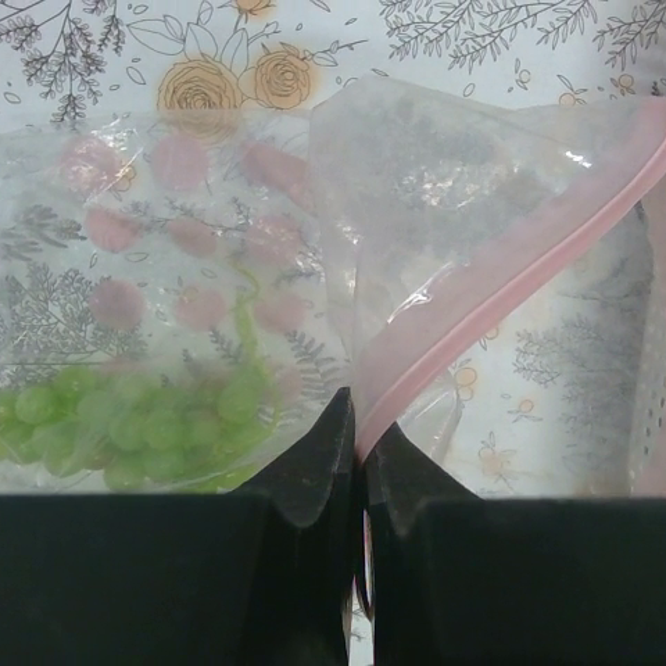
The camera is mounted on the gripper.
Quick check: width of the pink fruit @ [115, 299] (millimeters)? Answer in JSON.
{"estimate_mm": 28}
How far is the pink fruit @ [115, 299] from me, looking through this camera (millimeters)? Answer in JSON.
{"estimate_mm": 275}
